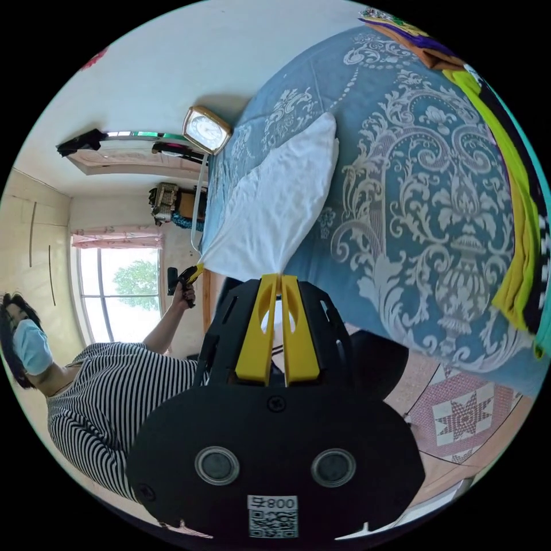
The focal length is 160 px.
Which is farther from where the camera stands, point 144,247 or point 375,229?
point 144,247

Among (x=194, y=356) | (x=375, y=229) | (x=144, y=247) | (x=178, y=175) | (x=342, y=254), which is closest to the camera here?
(x=375, y=229)

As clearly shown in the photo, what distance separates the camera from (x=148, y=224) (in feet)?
8.96

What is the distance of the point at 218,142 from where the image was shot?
100.3 centimetres

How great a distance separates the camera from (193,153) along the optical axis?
1216 millimetres

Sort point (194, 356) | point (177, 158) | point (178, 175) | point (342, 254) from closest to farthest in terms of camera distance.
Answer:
point (342, 254) → point (177, 158) → point (178, 175) → point (194, 356)

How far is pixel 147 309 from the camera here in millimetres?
3302

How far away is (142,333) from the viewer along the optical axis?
329.1 cm

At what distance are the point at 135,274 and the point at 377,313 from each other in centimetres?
446.9

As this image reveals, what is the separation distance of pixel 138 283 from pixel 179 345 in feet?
6.44

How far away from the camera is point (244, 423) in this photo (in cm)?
3.9

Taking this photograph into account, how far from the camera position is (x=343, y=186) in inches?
10.76

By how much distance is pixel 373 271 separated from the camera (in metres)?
0.23

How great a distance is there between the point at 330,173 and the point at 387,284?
0.25 meters

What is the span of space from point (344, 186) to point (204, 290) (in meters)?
4.19

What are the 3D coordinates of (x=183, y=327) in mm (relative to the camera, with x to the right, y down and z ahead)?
(-2469, 1251, 3731)

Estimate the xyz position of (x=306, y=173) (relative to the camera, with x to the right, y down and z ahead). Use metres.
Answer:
(0.069, -0.254, 0.334)

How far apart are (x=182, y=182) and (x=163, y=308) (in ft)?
9.58

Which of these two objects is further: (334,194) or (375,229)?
(334,194)

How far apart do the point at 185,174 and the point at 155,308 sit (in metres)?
3.26

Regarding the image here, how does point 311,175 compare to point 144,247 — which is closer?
point 311,175

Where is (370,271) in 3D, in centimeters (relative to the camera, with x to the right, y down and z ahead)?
(14.9, -1.3, 23.3)

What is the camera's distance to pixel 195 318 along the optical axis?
389.7cm
